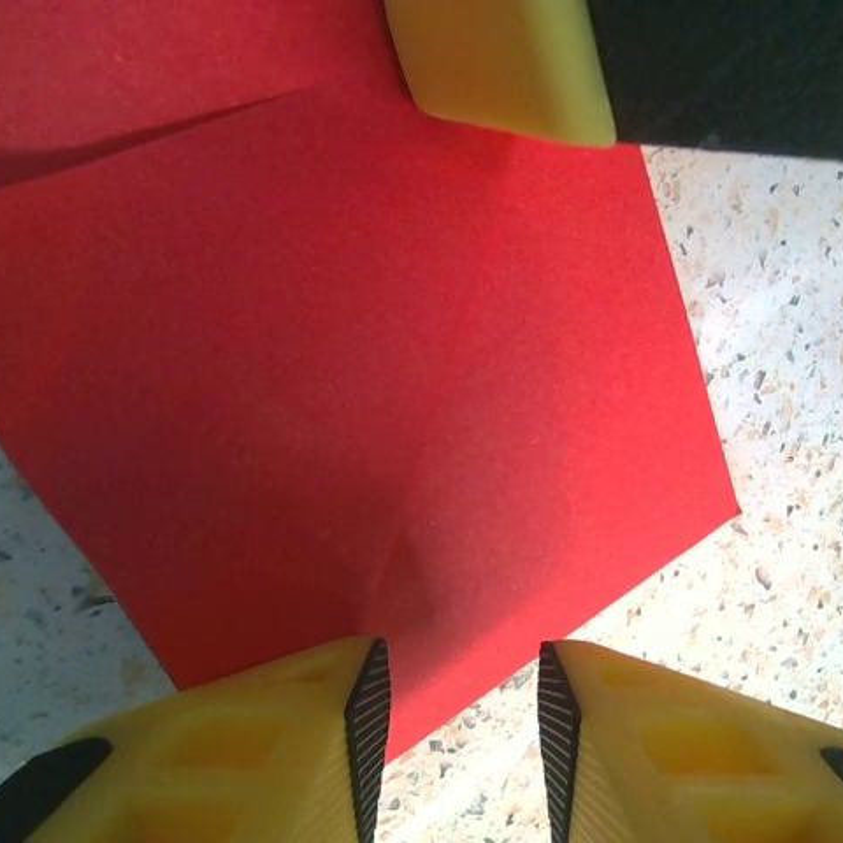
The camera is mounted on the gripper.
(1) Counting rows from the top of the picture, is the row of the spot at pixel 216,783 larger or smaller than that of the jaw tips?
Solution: larger
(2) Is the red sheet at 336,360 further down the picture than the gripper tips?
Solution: no
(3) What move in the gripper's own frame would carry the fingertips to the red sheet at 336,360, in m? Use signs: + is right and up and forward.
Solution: [-0.017, 0.038, 0.017]
